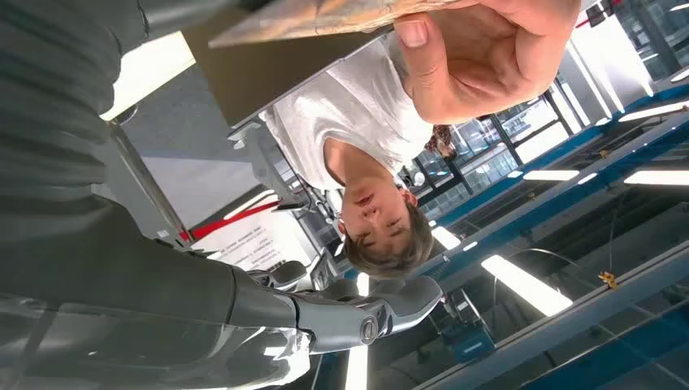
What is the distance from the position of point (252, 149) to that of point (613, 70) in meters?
5.025

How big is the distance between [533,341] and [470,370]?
442 millimetres

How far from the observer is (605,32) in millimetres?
4734

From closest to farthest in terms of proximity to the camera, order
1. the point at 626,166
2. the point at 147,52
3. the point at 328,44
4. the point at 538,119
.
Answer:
1. the point at 328,44
2. the point at 147,52
3. the point at 626,166
4. the point at 538,119

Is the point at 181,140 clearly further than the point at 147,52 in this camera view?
Yes

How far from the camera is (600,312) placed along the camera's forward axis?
2.172 m

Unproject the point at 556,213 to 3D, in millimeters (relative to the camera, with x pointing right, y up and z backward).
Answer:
(2523, -163, -4119)

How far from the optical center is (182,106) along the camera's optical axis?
99.83 inches

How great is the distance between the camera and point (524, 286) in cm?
285.1

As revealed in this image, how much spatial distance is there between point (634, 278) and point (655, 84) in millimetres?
4245

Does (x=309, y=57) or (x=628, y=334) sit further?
(x=628, y=334)

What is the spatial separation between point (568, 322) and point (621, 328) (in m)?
0.532

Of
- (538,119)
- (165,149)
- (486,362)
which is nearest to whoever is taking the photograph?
(486,362)

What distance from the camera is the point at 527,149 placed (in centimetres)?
556.0

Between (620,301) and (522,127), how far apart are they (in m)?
3.958

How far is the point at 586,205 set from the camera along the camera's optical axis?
156.28 inches

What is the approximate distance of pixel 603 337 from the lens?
2.429 meters

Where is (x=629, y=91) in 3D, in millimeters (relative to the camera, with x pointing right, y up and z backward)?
(4018, 1523, -4877)

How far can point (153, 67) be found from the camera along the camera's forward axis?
595mm

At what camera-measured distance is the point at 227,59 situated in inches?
14.64

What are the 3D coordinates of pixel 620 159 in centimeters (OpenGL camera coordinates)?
(317.7, 45.8, -398.2)

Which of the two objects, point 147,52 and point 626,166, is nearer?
point 147,52

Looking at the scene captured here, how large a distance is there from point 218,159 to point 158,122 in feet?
3.821
